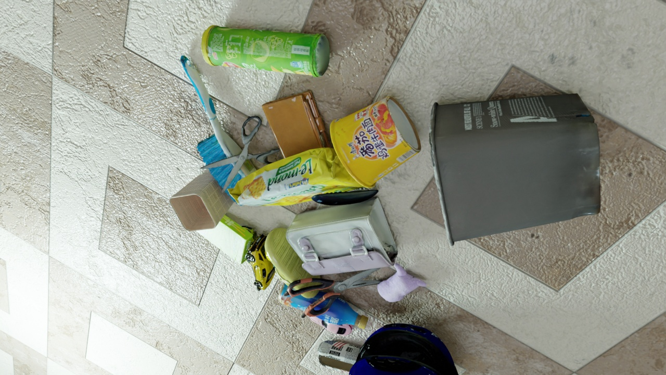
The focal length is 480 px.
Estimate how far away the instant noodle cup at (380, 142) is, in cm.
82.3
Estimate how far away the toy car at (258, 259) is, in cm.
113.0
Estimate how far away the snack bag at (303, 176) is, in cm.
91.5
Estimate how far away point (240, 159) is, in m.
0.96
